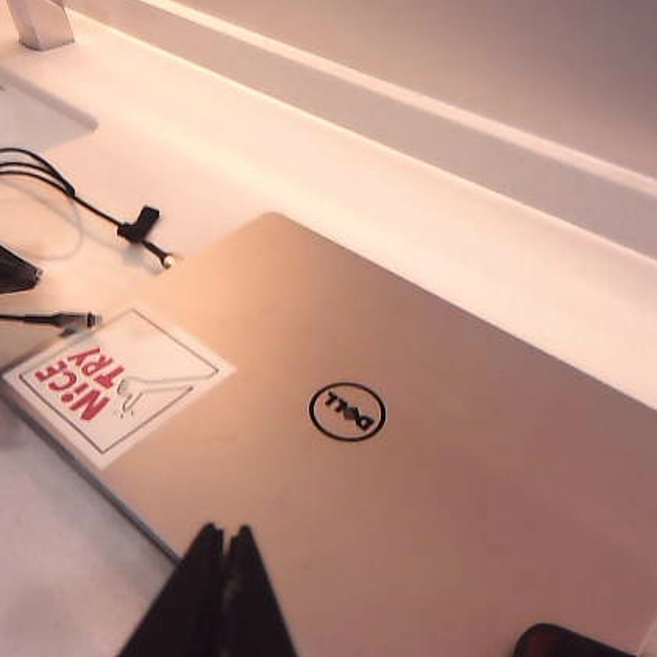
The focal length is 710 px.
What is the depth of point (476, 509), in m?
0.33
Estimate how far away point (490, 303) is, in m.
0.47
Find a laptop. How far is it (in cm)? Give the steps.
Position in the image: (445, 492)
Opposite edges: (93, 331), (651, 623)
Apparent span = sqrt((651 - 93)^2 + (623 - 331)^2) = 630 px
Physical span: about 30.9 cm
Depth = focal length * physical span / apparent span = 710 * 30.9 / 630 = 34.8 cm
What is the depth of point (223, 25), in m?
0.71
